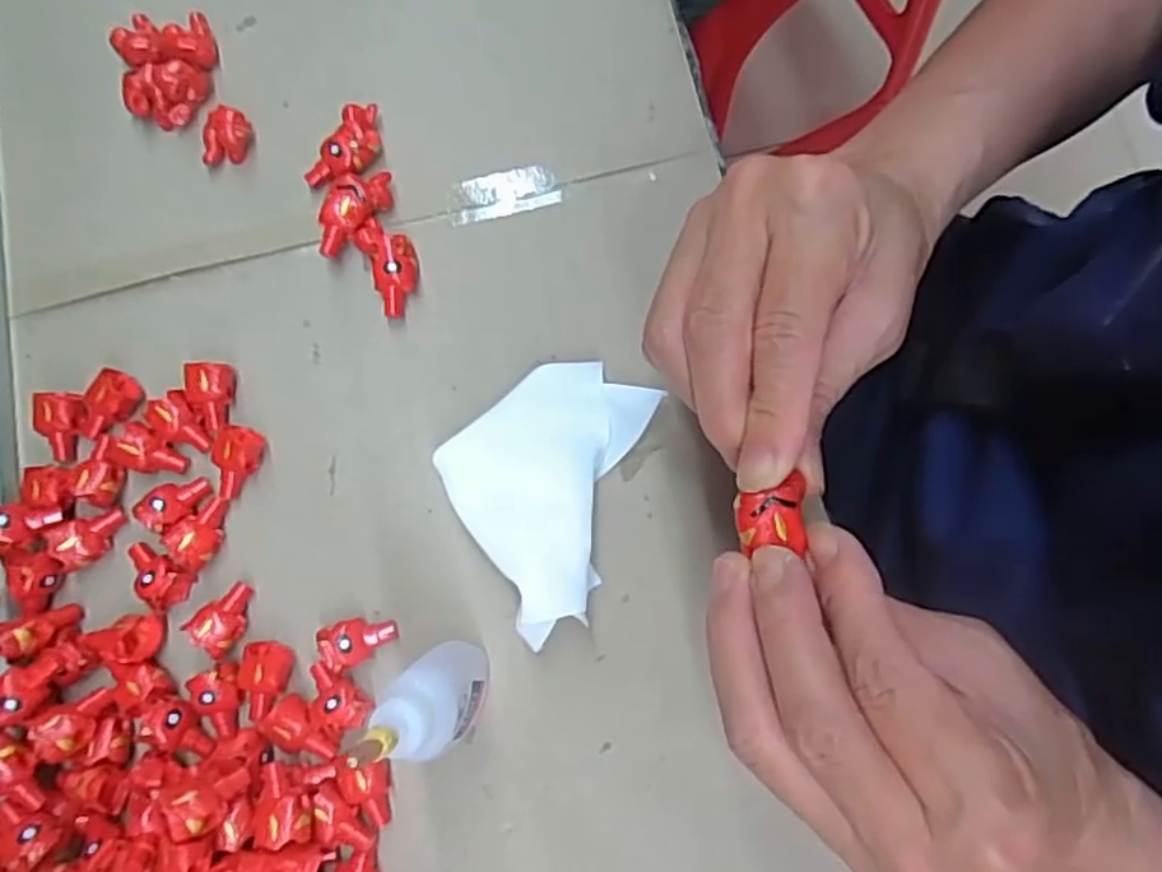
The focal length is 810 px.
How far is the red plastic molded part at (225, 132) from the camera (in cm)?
31.8
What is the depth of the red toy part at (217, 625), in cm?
28.5
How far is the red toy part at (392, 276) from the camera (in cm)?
30.6
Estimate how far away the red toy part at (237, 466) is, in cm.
29.4
